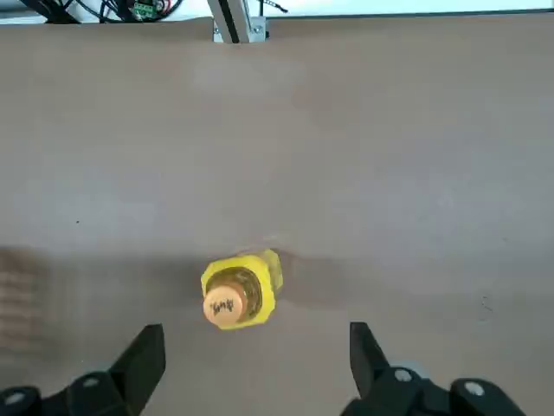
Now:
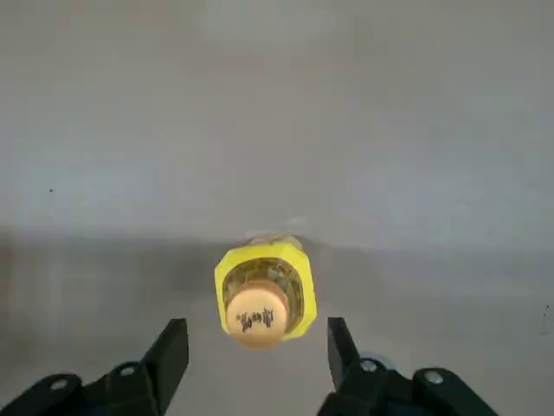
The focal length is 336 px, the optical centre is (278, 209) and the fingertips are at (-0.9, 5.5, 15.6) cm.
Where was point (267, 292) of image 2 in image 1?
[230, 289]
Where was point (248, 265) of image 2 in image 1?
[222, 273]
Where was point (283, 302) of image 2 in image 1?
[241, 295]
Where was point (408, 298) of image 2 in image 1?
[370, 295]
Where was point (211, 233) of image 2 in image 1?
[205, 250]
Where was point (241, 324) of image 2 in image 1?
[212, 310]
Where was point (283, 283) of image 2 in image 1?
[246, 284]
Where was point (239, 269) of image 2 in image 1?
[216, 276]
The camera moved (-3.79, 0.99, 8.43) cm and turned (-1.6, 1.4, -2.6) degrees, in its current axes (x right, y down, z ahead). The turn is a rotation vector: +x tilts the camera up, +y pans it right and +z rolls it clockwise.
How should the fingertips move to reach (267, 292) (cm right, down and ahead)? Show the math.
Same point in image 1: (230, 289)
Lens distortion: small
Without the rotation = (230, 289) rotated by (1.6, -1.4, 2.6) degrees = (219, 277)
Shift in x = 219 - 267 = -48 px
Pixels from centre = 219 - 278 = -59 px
Depth = (focal length · move right - pixels from centre · move ahead) / shift = (336 · (-3.79) - (-59) · 8.43) / (-48) = (-1273.44 - (-497.37)) / (-48) = -776.07 / (-48) = 16.2 cm
Right of the camera = (x - centre x) · depth / focal length = (267 - 278) · 16.2 / 336 = -0.5 cm
Down from the camera = (y - centre y) · depth / focal length = (292 - 209) · 16.2 / 336 = 4.0 cm
From the fingertips = (right, down, depth) - fingertips = (-0.5, 4.0, 16.2) - (-0.9, 5.5, 15.6) = (0.4, -1.5, 0.6) cm
If I closed now, would that point be between the fingertips? maybe
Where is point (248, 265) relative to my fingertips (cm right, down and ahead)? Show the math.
Same point in image 1: (222, 273)
Lens distortion: small
Without the rotation = (222, 273) rotated by (1.6, -1.4, 2.6) degrees = (211, 261)
Shift in x = 211 - 248 = -37 px
Pixels from centre = 211 - 278 = -67 px
Depth = (focal length · move right - pixels from centre · move ahead) / shift = (336 · (-3.79) - (-67) · 8.43) / (-37) = (-1273.44 - (-564.81)) / (-37) = -708.63 / (-37) = 19.2 cm
Right of the camera = (x - centre x) · depth / focal length = (248 - 278) · 19.2 / 336 = -1.7 cm
Down from the camera = (y - centre y) · depth / focal length = (265 - 209) · 19.2 / 336 = 3.2 cm
From the fingertips = (right, down, depth) - fingertips = (-1.7, 3.2, 19.2) - (-0.9, 5.5, 15.6) = (-0.8, -2.3, 3.6) cm
If I closed now, would that point be between the fingertips? no
